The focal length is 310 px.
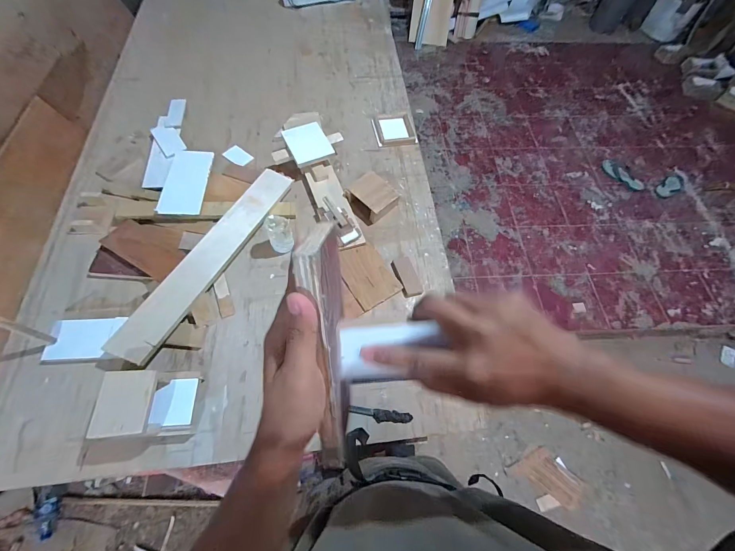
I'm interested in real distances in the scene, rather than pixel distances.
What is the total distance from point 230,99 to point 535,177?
1.711 metres

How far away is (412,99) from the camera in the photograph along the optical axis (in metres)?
2.238

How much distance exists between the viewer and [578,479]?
4.244 feet

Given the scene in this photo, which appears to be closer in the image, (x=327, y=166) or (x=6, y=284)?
(x=327, y=166)

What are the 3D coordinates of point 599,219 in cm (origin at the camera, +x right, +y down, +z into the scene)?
(134.5, -32.6, 180.5)

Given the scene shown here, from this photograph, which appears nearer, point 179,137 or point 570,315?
point 179,137

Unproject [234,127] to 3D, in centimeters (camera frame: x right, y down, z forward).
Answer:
(-47.3, -53.0, 111.1)

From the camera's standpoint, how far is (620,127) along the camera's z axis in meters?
2.166

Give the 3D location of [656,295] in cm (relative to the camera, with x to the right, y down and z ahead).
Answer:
(146.4, 10.4, 157.9)

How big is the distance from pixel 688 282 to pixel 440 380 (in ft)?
6.905

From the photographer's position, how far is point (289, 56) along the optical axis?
1325 mm

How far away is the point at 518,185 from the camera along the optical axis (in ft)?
6.188

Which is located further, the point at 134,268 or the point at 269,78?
the point at 269,78

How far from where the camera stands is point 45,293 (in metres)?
0.810

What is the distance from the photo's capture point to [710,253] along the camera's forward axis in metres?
1.725

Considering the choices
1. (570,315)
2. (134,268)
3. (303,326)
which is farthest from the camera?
(570,315)

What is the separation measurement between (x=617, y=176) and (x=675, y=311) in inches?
35.44

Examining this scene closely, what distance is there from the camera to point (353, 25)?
1464 mm

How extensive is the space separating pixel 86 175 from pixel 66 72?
107.2 cm

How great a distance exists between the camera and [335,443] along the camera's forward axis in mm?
282

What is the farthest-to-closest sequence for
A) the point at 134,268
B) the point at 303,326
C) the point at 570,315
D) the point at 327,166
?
the point at 570,315 → the point at 327,166 → the point at 134,268 → the point at 303,326

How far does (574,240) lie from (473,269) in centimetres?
62.2

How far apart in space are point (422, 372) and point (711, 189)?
2.715 metres
